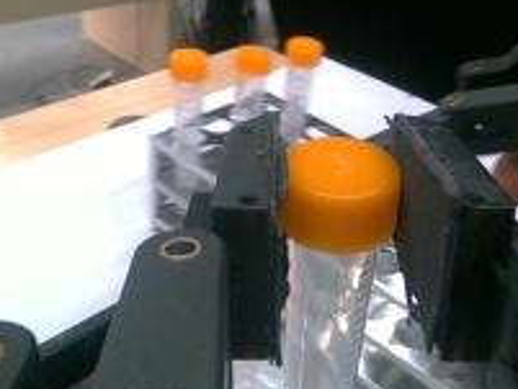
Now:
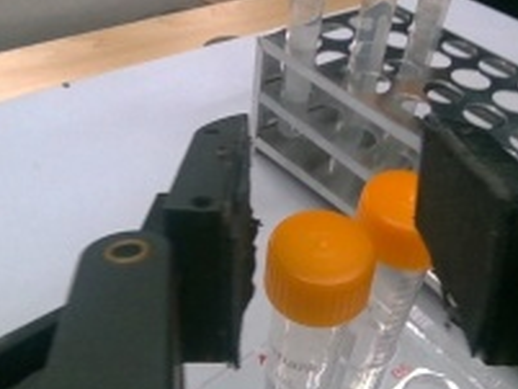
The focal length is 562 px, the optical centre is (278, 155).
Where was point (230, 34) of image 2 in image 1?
[134, 114]
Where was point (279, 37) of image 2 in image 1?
[167, 135]
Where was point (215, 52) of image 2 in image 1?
[122, 134]
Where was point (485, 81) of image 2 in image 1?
hidden
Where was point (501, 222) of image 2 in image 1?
on the gripper
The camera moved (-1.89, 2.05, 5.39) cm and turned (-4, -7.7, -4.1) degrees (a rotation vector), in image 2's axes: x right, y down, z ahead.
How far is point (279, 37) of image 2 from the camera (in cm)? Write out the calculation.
In image 1: (167, 135)
Lens distortion: small
Without the rotation = (167, 135) rotated by (4, 7.7, 4.1) degrees = (247, 91)
Disparity in y = 91 - 37 = 54 px
Pixels from centre = 91 - 155 = -64 px
Depth = (focal length * move down - pixels from centre * move ahead) / disparity = (562 * 2.05 - (-64) * 5.39) / 54 = (1152.1 - (-344.96)) / 54 = 1497.06 / 54 = 27.7 cm
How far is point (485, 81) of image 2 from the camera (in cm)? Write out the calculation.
In image 1: hidden, so can't triangulate
Estimated depth ≈ 26.5 cm
